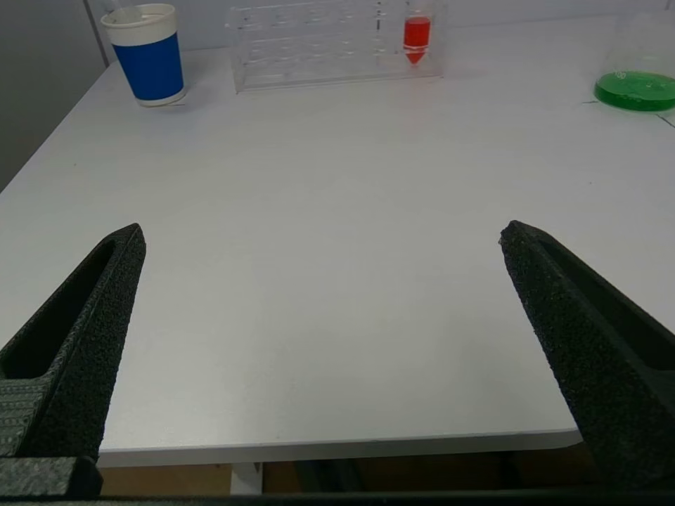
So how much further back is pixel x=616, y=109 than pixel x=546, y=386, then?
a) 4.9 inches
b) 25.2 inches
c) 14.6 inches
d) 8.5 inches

d

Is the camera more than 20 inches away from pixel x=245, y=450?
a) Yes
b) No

b

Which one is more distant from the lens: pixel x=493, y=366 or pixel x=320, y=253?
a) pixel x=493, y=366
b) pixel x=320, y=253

b

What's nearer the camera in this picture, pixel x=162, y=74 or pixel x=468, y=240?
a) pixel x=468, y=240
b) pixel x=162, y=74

a

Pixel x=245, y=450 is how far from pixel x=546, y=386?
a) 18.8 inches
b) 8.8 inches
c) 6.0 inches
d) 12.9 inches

c

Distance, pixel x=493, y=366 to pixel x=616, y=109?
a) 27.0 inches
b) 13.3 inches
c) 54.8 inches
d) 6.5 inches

b

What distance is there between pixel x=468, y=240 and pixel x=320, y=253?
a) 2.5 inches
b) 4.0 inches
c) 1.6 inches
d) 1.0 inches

b

